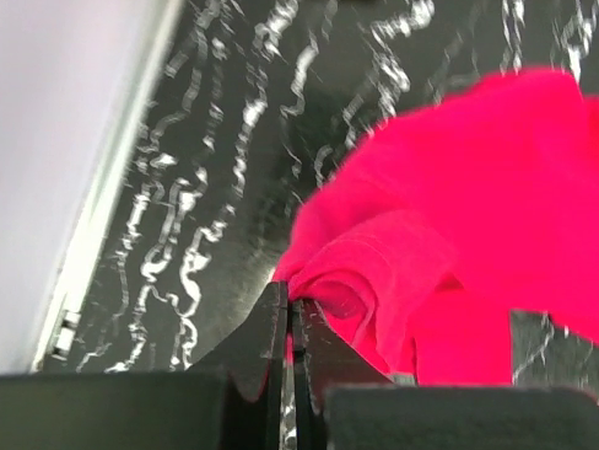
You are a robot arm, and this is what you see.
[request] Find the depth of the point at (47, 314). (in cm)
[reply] 50.0 centimetres
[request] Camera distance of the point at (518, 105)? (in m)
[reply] 0.410 metres
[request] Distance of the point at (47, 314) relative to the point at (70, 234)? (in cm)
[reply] 8.8 centimetres
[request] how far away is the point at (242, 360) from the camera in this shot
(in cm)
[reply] 8.5 centimetres
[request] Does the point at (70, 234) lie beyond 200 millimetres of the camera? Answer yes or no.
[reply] yes
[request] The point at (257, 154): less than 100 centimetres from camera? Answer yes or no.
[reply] yes
